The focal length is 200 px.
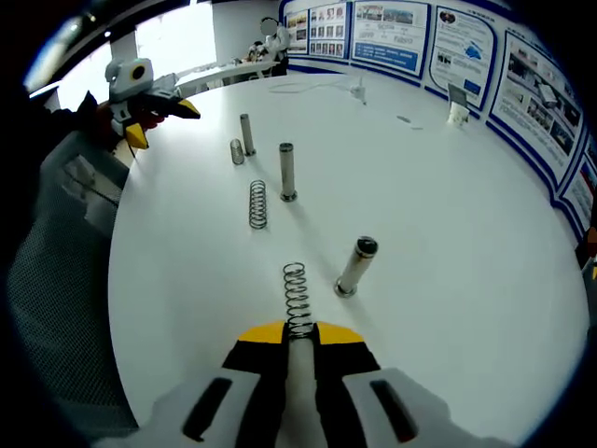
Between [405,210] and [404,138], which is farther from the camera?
[404,138]

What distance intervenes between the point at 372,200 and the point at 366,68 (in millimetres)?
2850

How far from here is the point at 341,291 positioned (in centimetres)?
13.4

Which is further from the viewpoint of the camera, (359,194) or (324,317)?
(359,194)

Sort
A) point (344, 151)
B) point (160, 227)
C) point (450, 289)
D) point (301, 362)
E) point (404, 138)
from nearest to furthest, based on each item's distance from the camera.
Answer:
point (301, 362), point (450, 289), point (160, 227), point (344, 151), point (404, 138)

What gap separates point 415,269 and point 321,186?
127 millimetres

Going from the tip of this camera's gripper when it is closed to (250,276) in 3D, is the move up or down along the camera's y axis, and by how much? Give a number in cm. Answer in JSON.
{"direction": "up", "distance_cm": 2.7}

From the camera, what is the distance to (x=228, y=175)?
221 millimetres

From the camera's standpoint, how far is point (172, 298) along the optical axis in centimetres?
12.8

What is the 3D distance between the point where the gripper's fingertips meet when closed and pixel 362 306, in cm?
4.0

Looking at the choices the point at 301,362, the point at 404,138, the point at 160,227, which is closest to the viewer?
the point at 301,362

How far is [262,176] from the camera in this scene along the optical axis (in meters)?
0.22

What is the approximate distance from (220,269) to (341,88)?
0.69m

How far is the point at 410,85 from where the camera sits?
151.1 centimetres

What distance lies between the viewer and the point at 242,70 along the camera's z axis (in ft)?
5.00

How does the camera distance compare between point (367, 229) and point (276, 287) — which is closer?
point (276, 287)

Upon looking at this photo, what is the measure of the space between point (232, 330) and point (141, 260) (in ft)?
0.40

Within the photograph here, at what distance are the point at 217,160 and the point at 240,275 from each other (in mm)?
179

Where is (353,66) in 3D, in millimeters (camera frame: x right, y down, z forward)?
(738, -2370, 2032)

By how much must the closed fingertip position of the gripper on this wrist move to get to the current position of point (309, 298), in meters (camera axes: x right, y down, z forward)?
(0.001, -0.014, 0.009)

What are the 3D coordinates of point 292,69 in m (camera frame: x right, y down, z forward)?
(-0.207, -3.520, 3.225)

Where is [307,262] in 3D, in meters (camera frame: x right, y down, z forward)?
(0.004, 0.025, 0.152)

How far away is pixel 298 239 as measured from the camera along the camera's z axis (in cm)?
16.5

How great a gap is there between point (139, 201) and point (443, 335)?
0.37 meters

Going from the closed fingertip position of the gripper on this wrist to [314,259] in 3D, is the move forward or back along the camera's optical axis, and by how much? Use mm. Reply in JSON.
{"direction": "forward", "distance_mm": 28}

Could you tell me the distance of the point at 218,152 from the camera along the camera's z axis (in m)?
0.26

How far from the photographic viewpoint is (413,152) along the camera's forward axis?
0.27 metres
